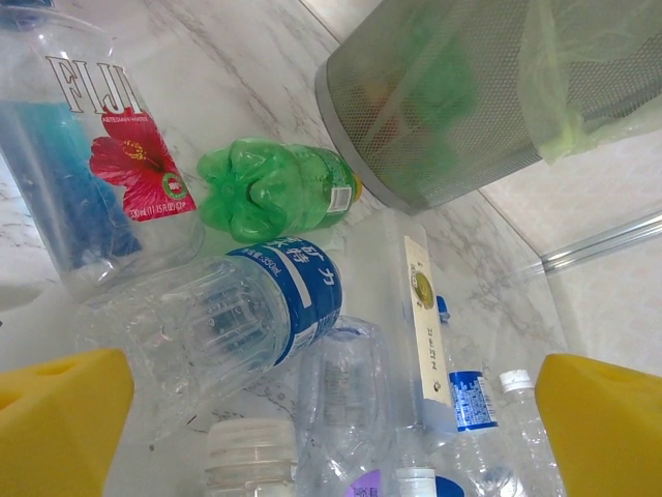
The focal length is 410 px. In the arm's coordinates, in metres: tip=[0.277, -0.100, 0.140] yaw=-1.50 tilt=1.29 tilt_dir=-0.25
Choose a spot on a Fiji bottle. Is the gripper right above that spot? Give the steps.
Fiji bottle: at (93, 155)
Spot straight below the gripper: (166, 423)
Error right in the image ~ -0.057 m
Error up in the image ~ 0.090 m
Image right, in the arm's axes = (cos(yaw), sin(yaw)) = (cos(-1.50), sin(-1.50)) = (0.071, -0.997)
Image up, in the arm's axes = (-sin(yaw), cos(yaw)) = (0.997, 0.071)
Move = error right * image right + error up * image up = -0.057 * (0.071, -0.997) + 0.090 * (0.997, 0.071) = (0.086, 0.063) m
Goal = tip + move = (0.277, -0.100) + (0.086, 0.063) = (0.363, -0.037) m
Distance to move = sqrt(0.086**2 + 0.063**2) = 0.107 m
Lined up (within 0.02 m)? 0.107 >= 0.02, so no
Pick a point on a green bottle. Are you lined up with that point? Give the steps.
Green bottle: at (274, 186)
Spot straight below the gripper: (166, 423)
Error right in the image ~ 0.024 m
Error up in the image ~ 0.124 m
Image right, in the arm's axes = (cos(yaw), sin(yaw)) = (cos(-1.50), sin(-1.50)) = (0.071, -0.997)
Image up, in the arm's axes = (-sin(yaw), cos(yaw)) = (0.997, 0.071)
Move = error right * image right + error up * image up = 0.024 * (0.071, -0.997) + 0.124 * (0.997, 0.071) = (0.125, -0.015) m
Goal = tip + move = (0.277, -0.100) + (0.125, -0.015) = (0.402, -0.115) m
Distance to move = sqrt(0.125**2 + (-0.015)**2) = 0.126 m
Lined up (within 0.02 m)? 0.126 >= 0.02, so no
